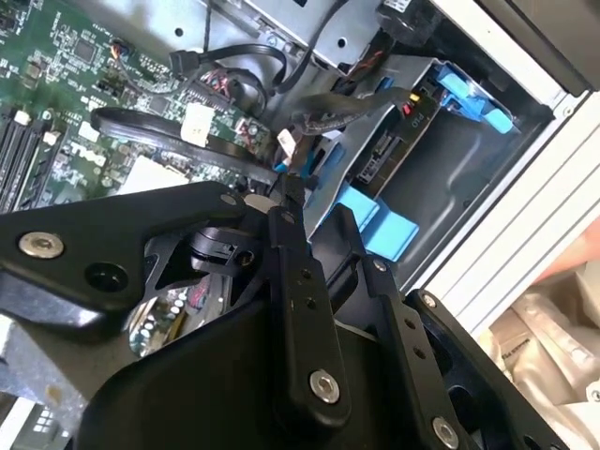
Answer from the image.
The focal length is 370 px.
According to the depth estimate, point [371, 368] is 8.3 centimetres from the camera.
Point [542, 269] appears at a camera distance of 46.1 centimetres.
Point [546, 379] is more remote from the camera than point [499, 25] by 37.3 centimetres.
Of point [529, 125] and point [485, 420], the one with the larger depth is point [529, 125].
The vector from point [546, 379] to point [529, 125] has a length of 49.6 centimetres.
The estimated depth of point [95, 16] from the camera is 26.2 centimetres.
